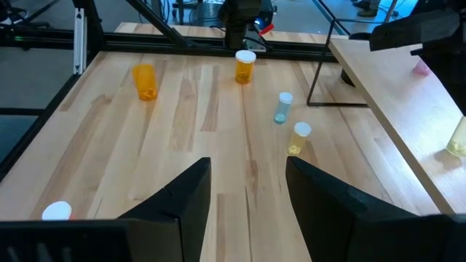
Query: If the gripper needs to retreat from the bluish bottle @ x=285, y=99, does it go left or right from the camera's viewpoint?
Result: left
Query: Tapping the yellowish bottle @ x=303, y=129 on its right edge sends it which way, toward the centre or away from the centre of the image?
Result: toward the centre
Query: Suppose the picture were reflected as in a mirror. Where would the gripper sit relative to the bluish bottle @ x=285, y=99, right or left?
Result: right
